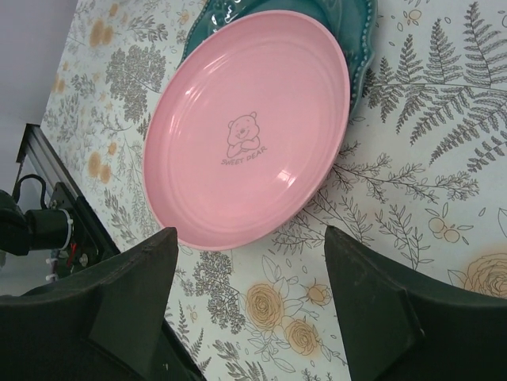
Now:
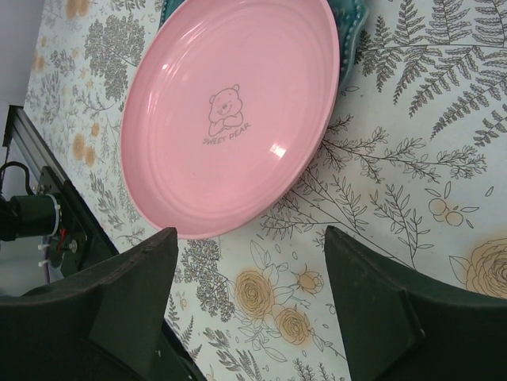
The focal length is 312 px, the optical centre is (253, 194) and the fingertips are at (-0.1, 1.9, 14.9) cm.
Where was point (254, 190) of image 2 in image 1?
[270, 207]
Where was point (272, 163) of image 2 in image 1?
[286, 183]
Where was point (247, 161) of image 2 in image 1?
[263, 181]
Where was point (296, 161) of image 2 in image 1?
[309, 182]
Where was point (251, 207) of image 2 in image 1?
[265, 223]
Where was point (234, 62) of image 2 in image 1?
[253, 92]
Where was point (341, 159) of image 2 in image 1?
[349, 181]
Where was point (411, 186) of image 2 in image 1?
[412, 206]
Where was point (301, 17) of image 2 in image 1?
[315, 55]
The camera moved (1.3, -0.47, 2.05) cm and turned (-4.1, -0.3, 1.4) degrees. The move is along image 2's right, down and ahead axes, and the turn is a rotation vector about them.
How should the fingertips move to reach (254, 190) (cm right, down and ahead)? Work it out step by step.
Match in image 1: (270, 207)
Lens distortion: small
Without the rotation = (270, 207) rotated by (4.1, 0.3, -1.4) degrees = (272, 184)
Disparity in x = 272 − 254 = 18 px
Pixels from centre = 272 − 253 = 19 px
Depth = (focal length × move right − pixels from centre × move ahead) ÷ disparity = (312 × 1.3 − 19 × 2.05) ÷ 18 = (405.6 − 38.95) ÷ 18 = 366.65 ÷ 18 = 20.4 cm
Right of the camera = (x − centre x) × depth ÷ focal length = (254 − 253) × 20.4 ÷ 312 = 0.1 cm
Down from the camera = (y − centre y) × depth ÷ focal length = (190 − 194) × 20.4 ÷ 312 = -0.3 cm
From the fingertips = (right, down, depth) − fingertips = (0.1, -0.3, 20.4) − (-0.1, 1.9, 14.9) = (0.2, -2.2, 5.5) cm
Between the fingers? no
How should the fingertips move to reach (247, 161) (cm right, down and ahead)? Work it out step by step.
Match in image 1: (263, 181)
Lens distortion: small
Without the rotation = (263, 181) rotated by (4.1, 0.3, -1.4) degrees = (264, 158)
Disparity in x = 264 − 247 = 17 px
Pixels from centre = 264 − 253 = 11 px
Depth = (focal length × move right − pixels from centre × move ahead) ÷ disparity = (312 × 1.3 − 11 × 2.05) ÷ 17 = (405.6 − 22.55) ÷ 17 = 383.05 ÷ 17 = 22.5 cm
Right of the camera = (x − centre x) × depth ÷ focal length = (247 − 253) × 22.5 ÷ 312 = -0.4 cm
Down from the camera = (y − centre y) × depth ÷ focal length = (161 − 194) × 22.5 ÷ 312 = -2.4 cm
From the fingertips = (right, down, depth) − fingertips = (-0.4, -2.4, 22.5) − (-0.1, 1.9, 14.9) = (-0.3, -4.3, 7.6) cm
Between the fingers? no
